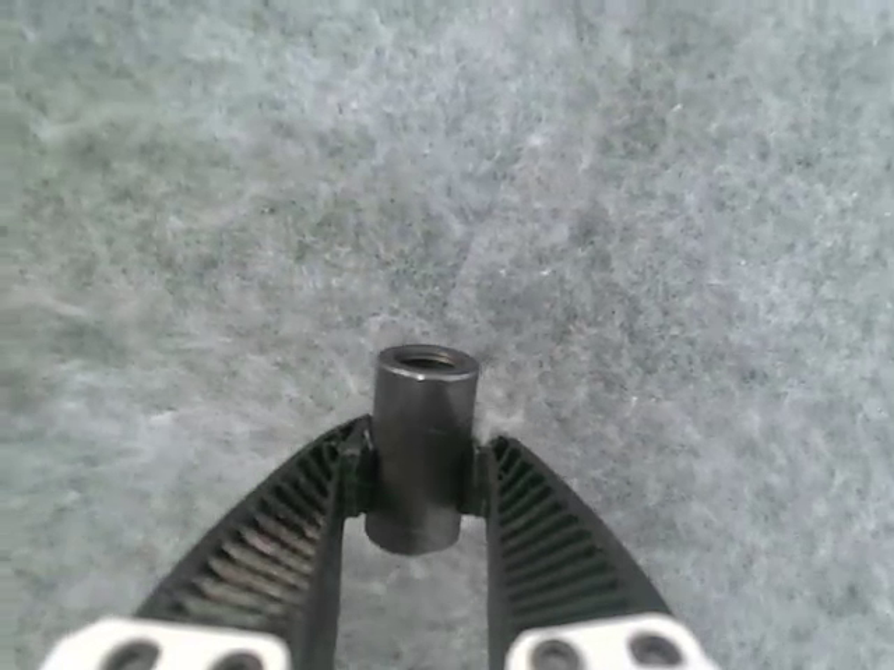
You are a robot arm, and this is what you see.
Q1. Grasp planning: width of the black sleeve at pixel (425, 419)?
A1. 1.9 cm.

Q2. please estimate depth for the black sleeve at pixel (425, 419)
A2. 11.6 cm.

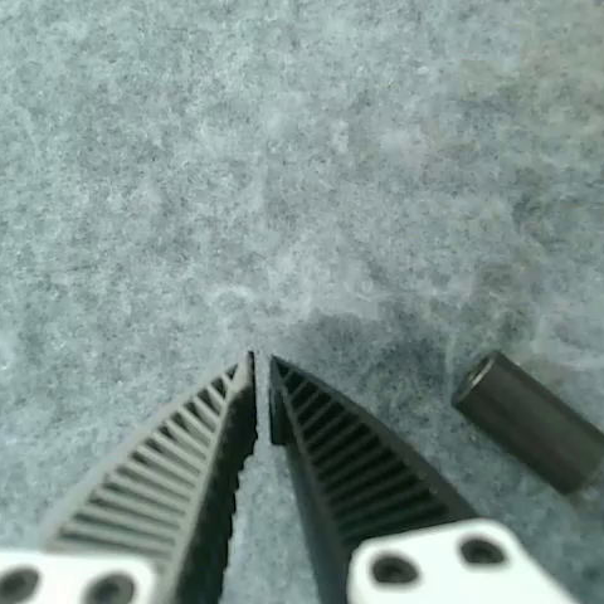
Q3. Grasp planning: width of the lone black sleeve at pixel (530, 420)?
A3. 1.6 cm.

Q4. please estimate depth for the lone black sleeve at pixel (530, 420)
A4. 12.5 cm.

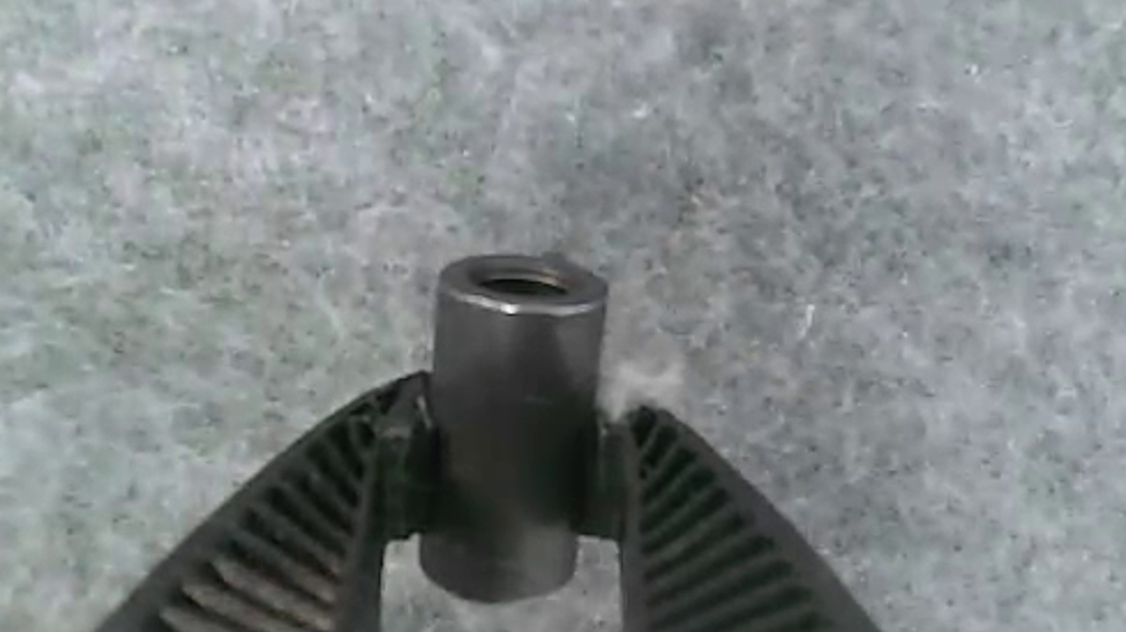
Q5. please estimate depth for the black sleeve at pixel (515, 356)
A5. 11.5 cm.

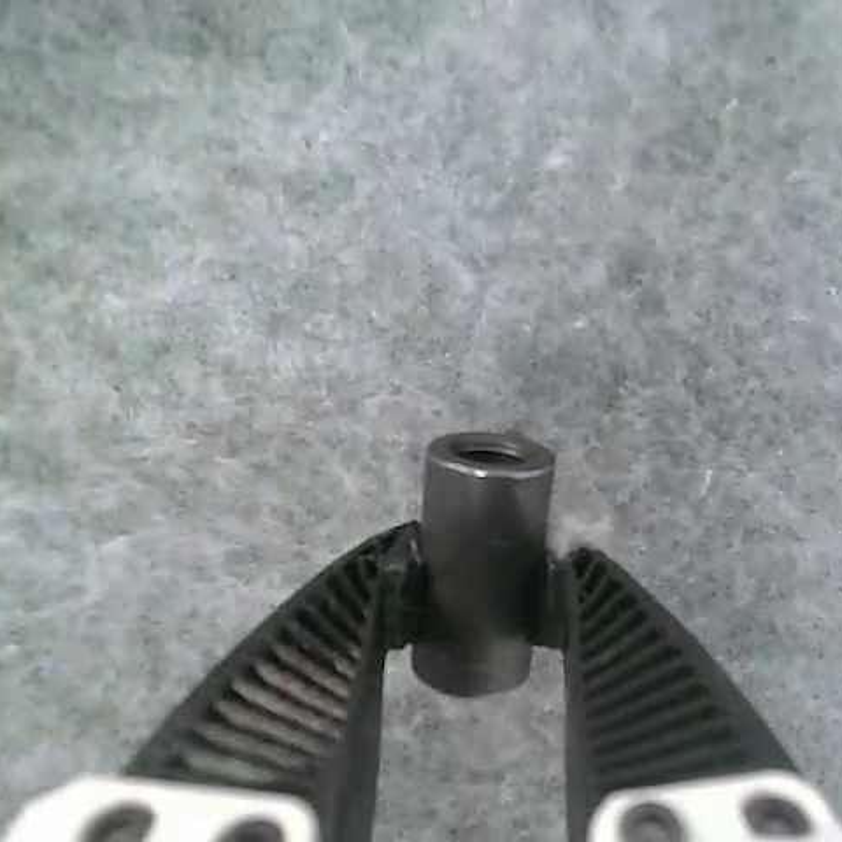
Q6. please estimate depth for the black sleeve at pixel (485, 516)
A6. 11.5 cm.

